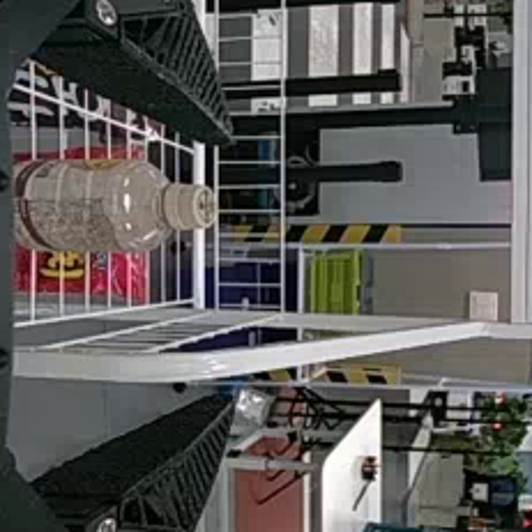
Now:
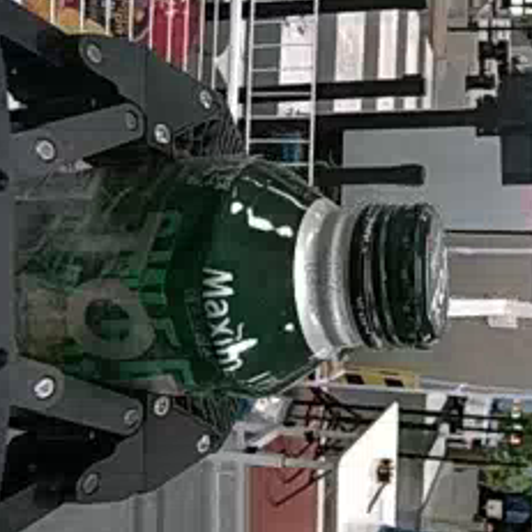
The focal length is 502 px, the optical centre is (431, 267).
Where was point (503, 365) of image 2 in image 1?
[484, 358]
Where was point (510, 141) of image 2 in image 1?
[486, 137]
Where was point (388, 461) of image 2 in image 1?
[372, 459]
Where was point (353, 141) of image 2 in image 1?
[330, 138]
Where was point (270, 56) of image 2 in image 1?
[241, 49]
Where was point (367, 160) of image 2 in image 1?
[344, 157]
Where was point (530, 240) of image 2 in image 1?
[509, 234]
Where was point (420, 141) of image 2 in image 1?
[397, 139]
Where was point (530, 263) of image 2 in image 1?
[510, 257]
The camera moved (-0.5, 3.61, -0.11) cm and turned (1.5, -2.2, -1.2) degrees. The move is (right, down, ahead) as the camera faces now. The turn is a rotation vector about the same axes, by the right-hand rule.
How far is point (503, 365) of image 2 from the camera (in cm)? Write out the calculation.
Match in image 1: (484, 358)
Lens distortion: small
Corrected for the turn = (484, 358) rotated by (-1.5, 2.2, 1.2) degrees = (502, 373)
Disparity in y = 373 − 365 = 8 px, too small to triangulate
Depth ≈ 212.5 cm
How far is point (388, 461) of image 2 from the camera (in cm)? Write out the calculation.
Match in image 1: (372, 459)
Lens distortion: small
Corrected for the turn = (372, 459) rotated by (-1.5, 2.2, 1.2) degrees = (387, 472)
Disparity in y = 472 − 461 = 11 px
Pixels from centre = 472 − 267 = 205 px
Depth = (focal length × move down − pixels from centre × move ahead) ÷ disparity = (502 × 3.61 − 205 × (-0.11)) ÷ 11 = (1812.22 − (-22.55)) ÷ 11 = 1834.77 ÷ 11 = 166.8 cm
